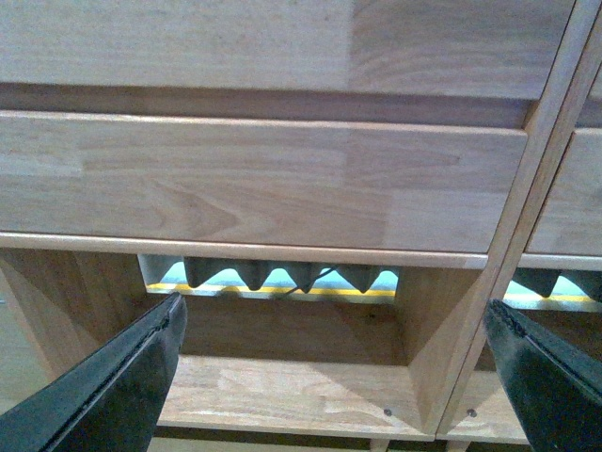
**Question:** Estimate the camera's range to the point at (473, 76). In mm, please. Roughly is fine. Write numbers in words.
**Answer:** Three hundred nine millimetres.

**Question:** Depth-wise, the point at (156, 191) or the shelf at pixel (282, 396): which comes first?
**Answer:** The point at (156, 191).

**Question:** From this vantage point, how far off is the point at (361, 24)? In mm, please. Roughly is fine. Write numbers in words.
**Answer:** Two hundred eighty-seven millimetres.

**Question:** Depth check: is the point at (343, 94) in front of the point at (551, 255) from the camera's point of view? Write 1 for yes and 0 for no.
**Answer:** 1

